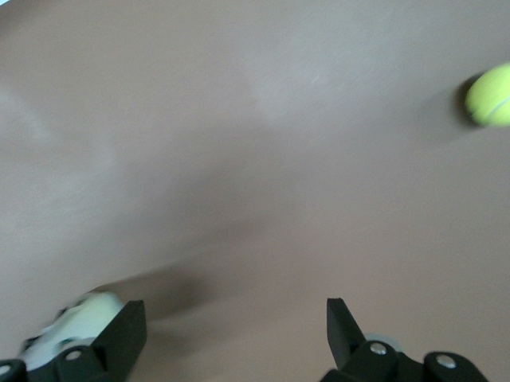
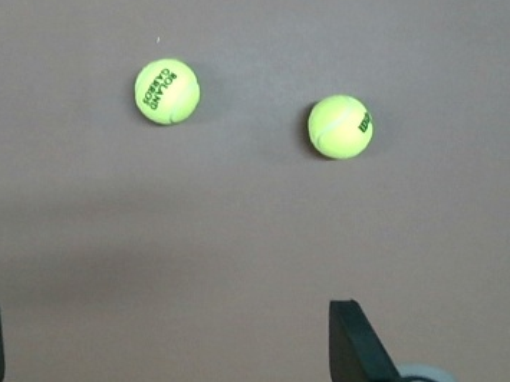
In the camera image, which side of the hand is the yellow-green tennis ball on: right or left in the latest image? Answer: Left.
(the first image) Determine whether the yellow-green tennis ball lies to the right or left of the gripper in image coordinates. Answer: Right.
